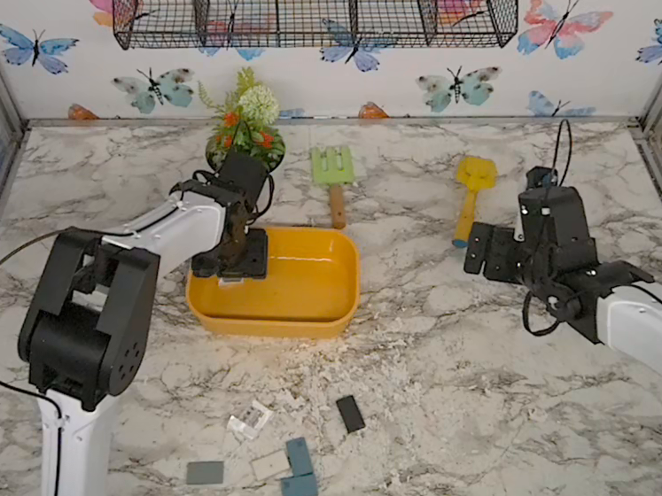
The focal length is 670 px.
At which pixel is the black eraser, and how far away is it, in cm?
(346, 405), 89.7 cm
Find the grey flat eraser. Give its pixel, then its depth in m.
(197, 472), 0.848 m
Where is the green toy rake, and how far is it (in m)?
(332, 166), 1.171 m
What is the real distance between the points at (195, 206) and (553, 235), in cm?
37.9
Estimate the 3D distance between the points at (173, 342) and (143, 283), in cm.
42.9
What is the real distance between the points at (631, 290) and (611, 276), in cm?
3.1
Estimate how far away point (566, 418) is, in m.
0.89
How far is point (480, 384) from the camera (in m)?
0.92
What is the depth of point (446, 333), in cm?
97.0
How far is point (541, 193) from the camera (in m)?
0.73
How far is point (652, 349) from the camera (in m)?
0.57
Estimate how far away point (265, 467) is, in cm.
84.4
